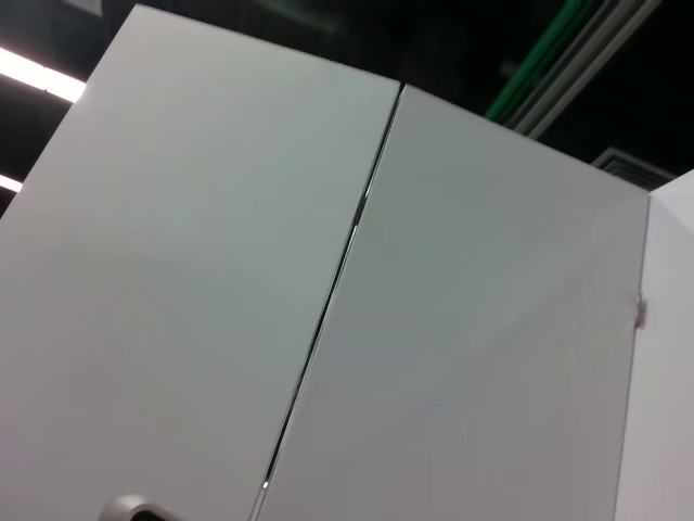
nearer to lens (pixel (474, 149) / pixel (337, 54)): pixel (474, 149)
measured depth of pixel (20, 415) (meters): 0.656
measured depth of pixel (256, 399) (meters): 0.722
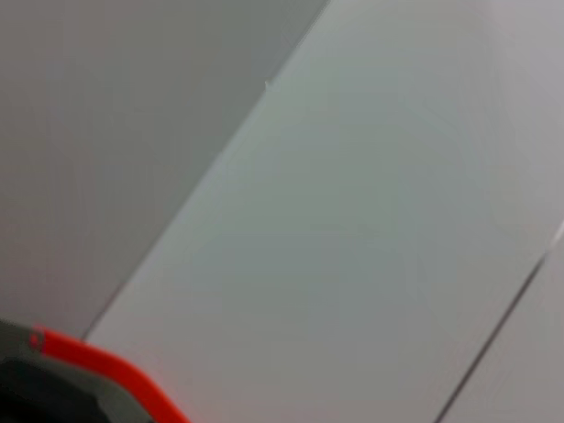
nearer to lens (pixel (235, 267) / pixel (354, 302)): pixel (354, 302)
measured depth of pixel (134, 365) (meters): 0.649
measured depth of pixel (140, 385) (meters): 0.630
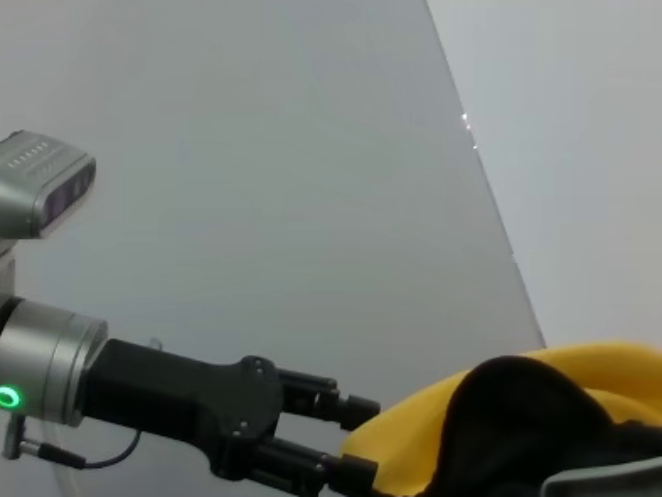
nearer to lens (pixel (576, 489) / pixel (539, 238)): pixel (576, 489)
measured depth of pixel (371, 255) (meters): 0.839
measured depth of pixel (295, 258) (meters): 0.817
